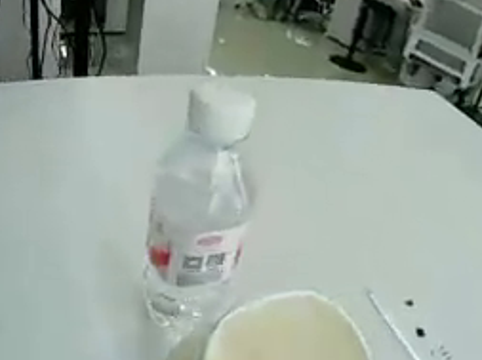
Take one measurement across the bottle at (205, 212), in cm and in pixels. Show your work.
Physical size ~ 5.8 cm
Edges: (149, 204), (251, 219)
Size in the image = sqrt((251 - 149)**2 + (219 - 204)**2) = 103 px
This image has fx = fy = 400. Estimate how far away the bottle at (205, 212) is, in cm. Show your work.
Distance from the camera = focal length * physical size / size in the image = 400 * 5.8 / 103 = 22.5 cm
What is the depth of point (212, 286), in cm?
24.5
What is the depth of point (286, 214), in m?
0.421
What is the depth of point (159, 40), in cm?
225.8
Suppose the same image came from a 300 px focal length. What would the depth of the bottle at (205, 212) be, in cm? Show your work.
Distance from the camera = focal length * physical size / size in the image = 300 * 5.8 / 103 = 16.9 cm
